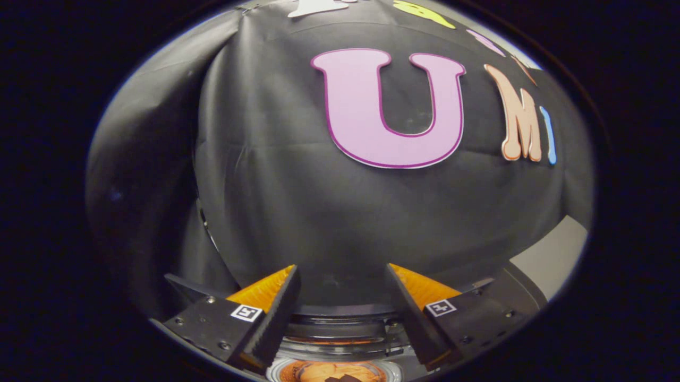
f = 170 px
Input: For this photo, is the spot at pixel (372, 121) or the black cloth wall at (340, 212) closer to the camera?
Output: the spot at pixel (372, 121)
Input: For this photo, is the spot at pixel (397, 216) or the spot at pixel (411, 116) closer to the camera?
Output: the spot at pixel (411, 116)
Input: For this photo, is the spot at pixel (414, 286) or the spot at pixel (302, 251) closer to the camera?
Output: the spot at pixel (414, 286)
Input: Distance of the spot at pixel (421, 165) from the lens?
Output: 29.8 centimeters
Input: How far is the spot at pixel (302, 251) away from the black cloth wall at (340, 212)?
Output: 13.0 centimeters
Input: What distance separates the spot at pixel (298, 232) from the camera?
Output: 33.8 centimeters
Input: The spot at pixel (411, 116) and the spot at pixel (414, 286): distance?
Output: 29.8 centimeters
